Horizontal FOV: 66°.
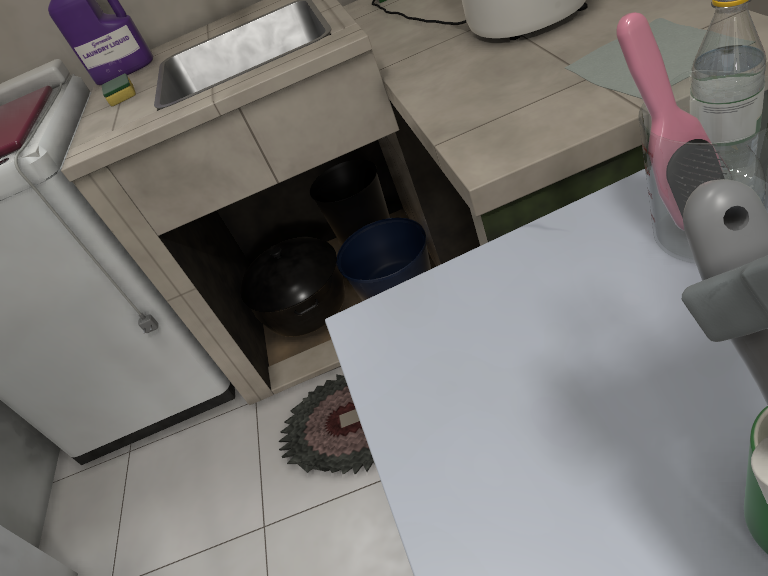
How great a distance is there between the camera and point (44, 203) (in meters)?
1.258

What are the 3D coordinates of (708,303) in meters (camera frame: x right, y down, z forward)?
(0.118, 0.006, 0.216)

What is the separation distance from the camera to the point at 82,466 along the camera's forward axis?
1.748 m

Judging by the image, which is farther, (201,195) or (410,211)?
(410,211)

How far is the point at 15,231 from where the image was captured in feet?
4.194

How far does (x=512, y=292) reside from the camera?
0.642 m

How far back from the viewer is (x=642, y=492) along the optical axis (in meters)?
0.449

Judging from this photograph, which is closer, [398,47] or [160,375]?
[398,47]

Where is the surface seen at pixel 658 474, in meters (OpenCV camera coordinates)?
(0.210, 0.143, 0.455)

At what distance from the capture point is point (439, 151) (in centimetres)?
96.3

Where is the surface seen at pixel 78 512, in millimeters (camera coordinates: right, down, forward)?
(-834, 613, 1625)

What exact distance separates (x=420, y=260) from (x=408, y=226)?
0.172 meters

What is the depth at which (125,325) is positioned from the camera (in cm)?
148.9

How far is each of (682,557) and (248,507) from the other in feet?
4.041

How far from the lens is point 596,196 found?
0.712 metres

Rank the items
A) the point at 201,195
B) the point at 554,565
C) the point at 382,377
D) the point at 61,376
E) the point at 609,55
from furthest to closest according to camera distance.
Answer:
the point at 61,376 → the point at 201,195 → the point at 609,55 → the point at 382,377 → the point at 554,565

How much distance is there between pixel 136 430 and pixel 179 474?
21.1cm

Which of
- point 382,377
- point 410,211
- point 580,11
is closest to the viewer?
point 382,377

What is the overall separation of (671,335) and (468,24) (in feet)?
3.000

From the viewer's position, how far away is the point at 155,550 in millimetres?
1457

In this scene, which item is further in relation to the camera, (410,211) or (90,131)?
(410,211)

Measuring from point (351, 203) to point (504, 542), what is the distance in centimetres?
146.2

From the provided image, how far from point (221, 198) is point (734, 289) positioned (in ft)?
3.998
